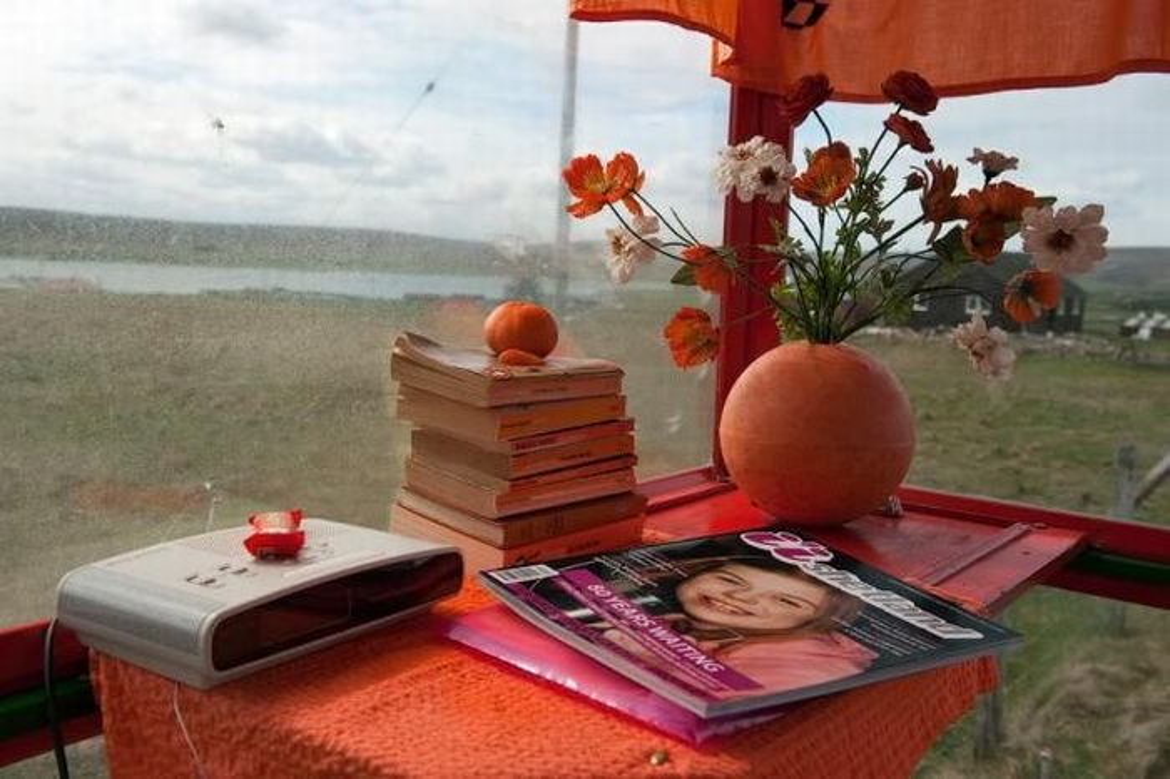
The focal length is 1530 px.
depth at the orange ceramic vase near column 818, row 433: 1.23 meters.
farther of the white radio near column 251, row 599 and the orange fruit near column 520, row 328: The orange fruit.
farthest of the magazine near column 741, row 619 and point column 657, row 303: Point column 657, row 303.
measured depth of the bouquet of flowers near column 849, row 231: 1.27 meters.
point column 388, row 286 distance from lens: 1.27 meters.
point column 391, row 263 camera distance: 1.27 meters.
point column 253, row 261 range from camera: 1.19 meters.
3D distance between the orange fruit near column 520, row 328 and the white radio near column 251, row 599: 0.35 meters.
